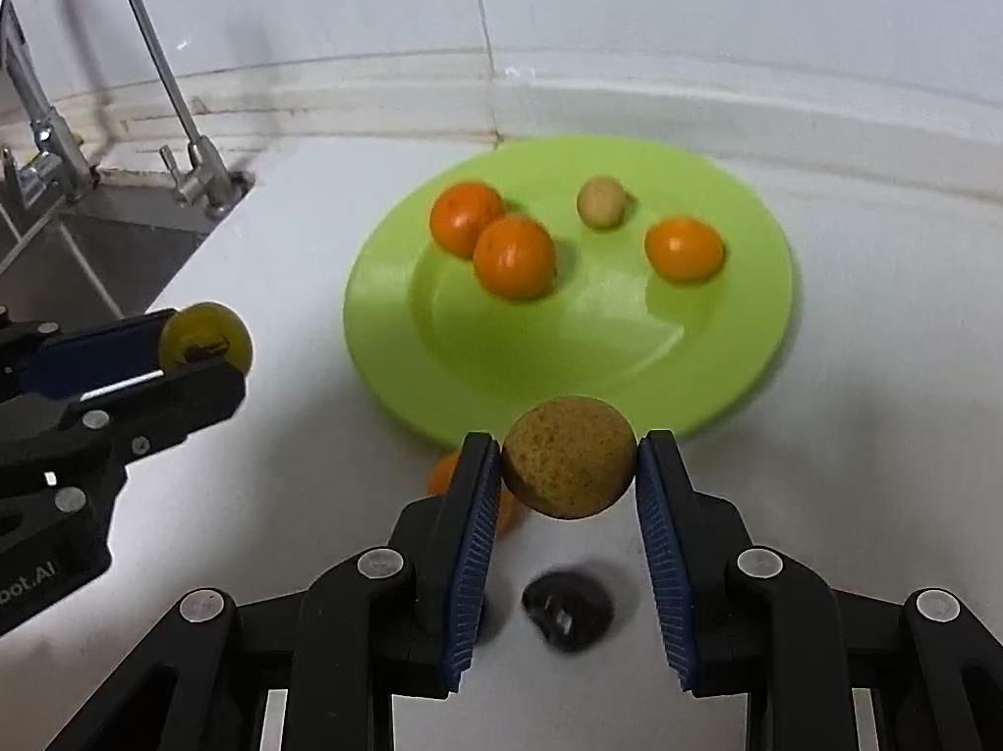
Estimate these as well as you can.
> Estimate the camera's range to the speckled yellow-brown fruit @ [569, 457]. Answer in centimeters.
~11.0 cm.
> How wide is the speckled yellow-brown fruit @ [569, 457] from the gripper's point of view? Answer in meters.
~0.026 m.
